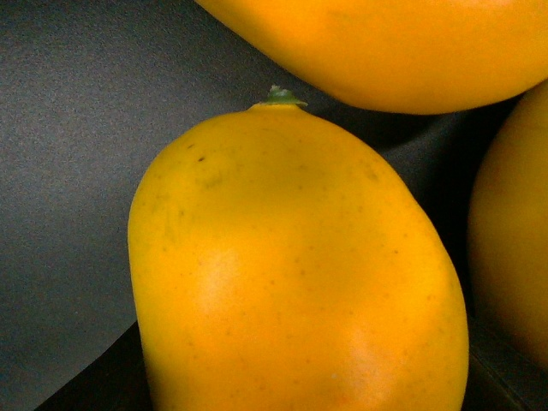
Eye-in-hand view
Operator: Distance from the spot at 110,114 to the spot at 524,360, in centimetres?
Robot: Approximately 11.0 cm.
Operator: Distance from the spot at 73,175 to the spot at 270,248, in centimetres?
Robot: Approximately 7.0 cm.
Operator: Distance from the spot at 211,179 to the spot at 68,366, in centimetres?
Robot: Approximately 9.9 cm.
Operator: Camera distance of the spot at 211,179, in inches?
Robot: Maybe 2.2 in.
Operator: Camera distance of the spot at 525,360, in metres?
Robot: Its depth is about 0.067 m.
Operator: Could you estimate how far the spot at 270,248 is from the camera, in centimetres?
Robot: The spot at 270,248 sits about 5.3 cm away.
